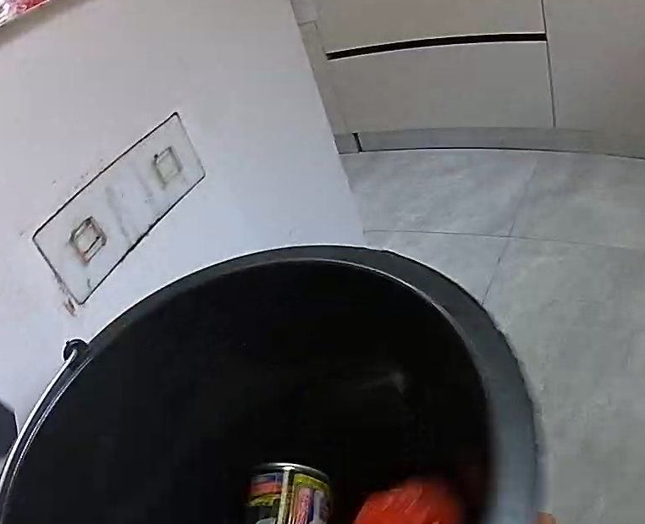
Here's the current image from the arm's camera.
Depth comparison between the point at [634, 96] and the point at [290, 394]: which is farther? The point at [634, 96].
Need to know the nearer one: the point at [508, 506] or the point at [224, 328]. The point at [508, 506].
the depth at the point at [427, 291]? Roughly 20.1cm.
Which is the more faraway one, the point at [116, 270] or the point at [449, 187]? The point at [449, 187].
